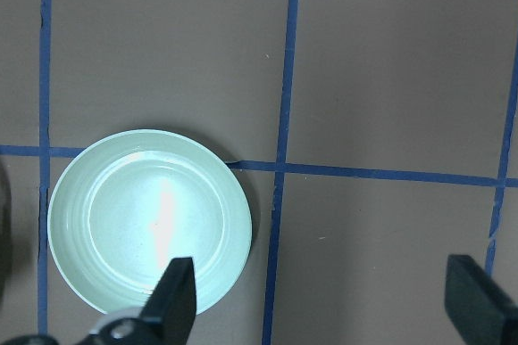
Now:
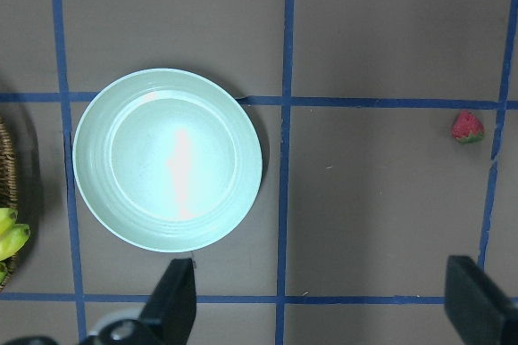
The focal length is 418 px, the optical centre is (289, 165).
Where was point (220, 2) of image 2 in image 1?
[217, 63]
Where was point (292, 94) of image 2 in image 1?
[286, 161]
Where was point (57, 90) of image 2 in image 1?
[37, 144]
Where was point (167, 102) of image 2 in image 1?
[154, 162]
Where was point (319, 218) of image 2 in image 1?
[308, 291]
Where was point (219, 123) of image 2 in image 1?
[208, 187]
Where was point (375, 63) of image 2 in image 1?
[374, 134]
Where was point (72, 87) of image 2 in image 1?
[54, 142]
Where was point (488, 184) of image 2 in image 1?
[485, 262]
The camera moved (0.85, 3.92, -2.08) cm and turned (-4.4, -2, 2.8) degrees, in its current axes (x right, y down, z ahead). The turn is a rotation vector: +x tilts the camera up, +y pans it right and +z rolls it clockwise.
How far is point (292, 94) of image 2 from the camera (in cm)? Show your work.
Match in image 1: (286, 161)
Lens distortion: small
Without the rotation = (286, 161) rotated by (4.4, 2, -2.8) degrees = (300, 129)
Parallax in y = 129 - 94 = 35 px
Pixels from centre = 129 - 165 = -36 px
Depth = (focal length × move down - pixels from centre × move ahead) / parallax = (418 × 3.92 - (-36) × (-2.08)) / 35 = (1638.56 - 74.88) / 35 = 1563.68 / 35 = 44.7 cm
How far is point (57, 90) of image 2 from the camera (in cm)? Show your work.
Match in image 1: (37, 144)
Lens distortion: small
Without the rotation = (37, 144) rotated by (4.4, 2, -2.8) degrees = (54, 124)
Parallax in y = 124 - 90 = 34 px
Pixels from centre = 124 - 165 = -41 px
Depth = (focal length × move down - pixels from centre × move ahead) / parallax = (418 × 3.92 - (-41) × (-2.08)) / 34 = (1638.56 - 85.28) / 34 = 1553.28 / 34 = 45.7 cm
